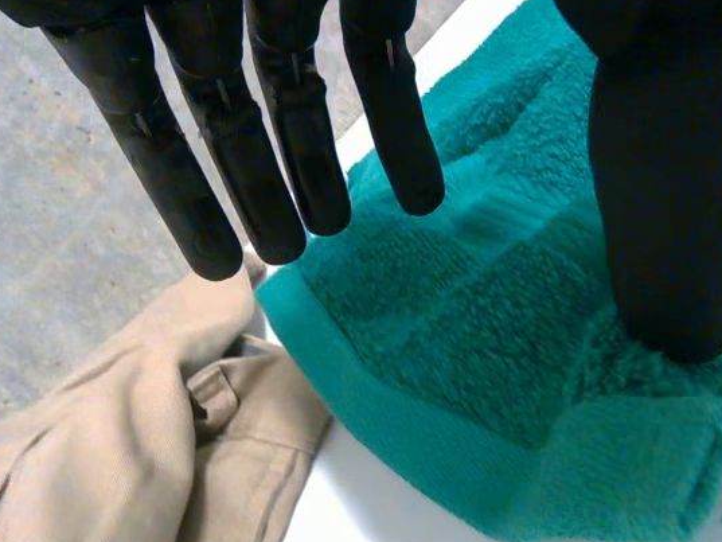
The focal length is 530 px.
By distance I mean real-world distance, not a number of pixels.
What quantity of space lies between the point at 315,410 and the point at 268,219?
0.240 ft

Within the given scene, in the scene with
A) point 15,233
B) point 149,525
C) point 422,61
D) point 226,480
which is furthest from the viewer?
point 422,61

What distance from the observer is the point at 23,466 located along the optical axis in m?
0.174

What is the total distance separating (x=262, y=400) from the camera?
0.607ft

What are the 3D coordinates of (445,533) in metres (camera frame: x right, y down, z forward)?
(0.020, 0.062, 0.120)

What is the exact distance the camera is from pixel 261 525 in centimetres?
15.1

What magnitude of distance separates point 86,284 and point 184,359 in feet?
1.078

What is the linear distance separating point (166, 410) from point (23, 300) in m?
0.359

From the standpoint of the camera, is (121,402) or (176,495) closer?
(176,495)

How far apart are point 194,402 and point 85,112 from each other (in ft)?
1.213

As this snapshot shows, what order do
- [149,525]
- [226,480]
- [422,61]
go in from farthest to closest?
1. [422,61]
2. [226,480]
3. [149,525]

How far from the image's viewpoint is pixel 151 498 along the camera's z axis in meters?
0.146

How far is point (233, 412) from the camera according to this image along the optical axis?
0.646 feet

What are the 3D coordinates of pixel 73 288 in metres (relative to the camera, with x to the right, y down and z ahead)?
(-0.254, 0.016, 0.468)

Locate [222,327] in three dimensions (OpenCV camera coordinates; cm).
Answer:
(-6.1, 2.5, 23.2)

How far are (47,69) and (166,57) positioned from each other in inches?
3.74

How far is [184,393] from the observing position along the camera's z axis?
0.184 m

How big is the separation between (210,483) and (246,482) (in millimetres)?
14

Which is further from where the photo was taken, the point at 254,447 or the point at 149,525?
the point at 254,447

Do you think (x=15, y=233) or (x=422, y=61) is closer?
(x=15, y=233)

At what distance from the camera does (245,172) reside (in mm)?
131

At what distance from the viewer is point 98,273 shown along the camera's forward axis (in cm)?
47.6

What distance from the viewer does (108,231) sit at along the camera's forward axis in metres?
0.476
